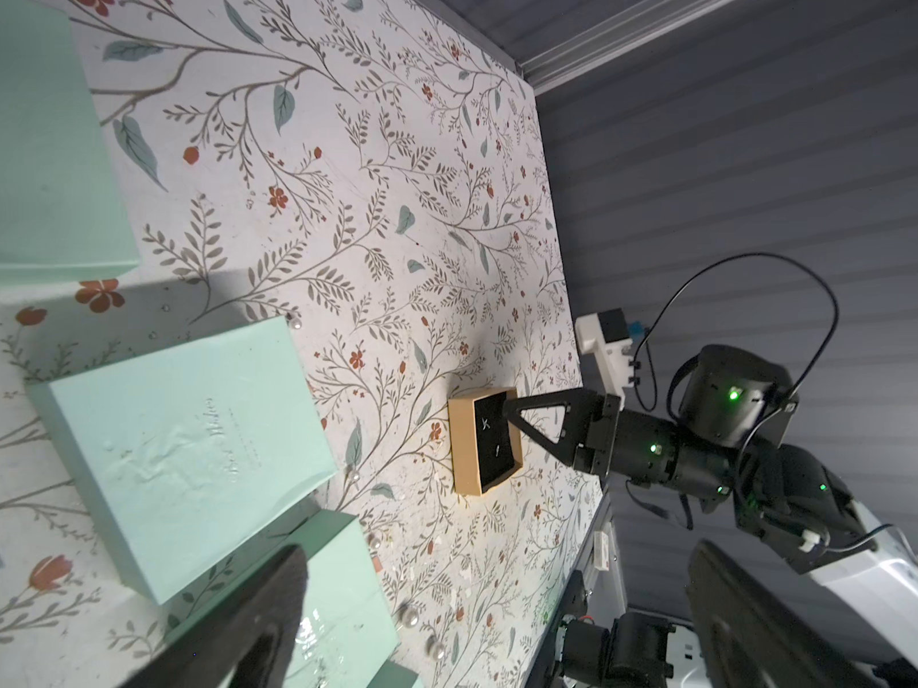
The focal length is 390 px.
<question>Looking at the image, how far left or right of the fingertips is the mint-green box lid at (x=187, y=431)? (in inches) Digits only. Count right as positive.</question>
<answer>-5</answer>
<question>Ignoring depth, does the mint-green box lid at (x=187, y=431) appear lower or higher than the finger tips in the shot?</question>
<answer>Higher.</answer>
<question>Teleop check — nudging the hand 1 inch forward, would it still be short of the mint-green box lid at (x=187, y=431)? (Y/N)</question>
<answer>Y.</answer>
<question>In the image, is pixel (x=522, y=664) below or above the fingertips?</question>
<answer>Below.</answer>
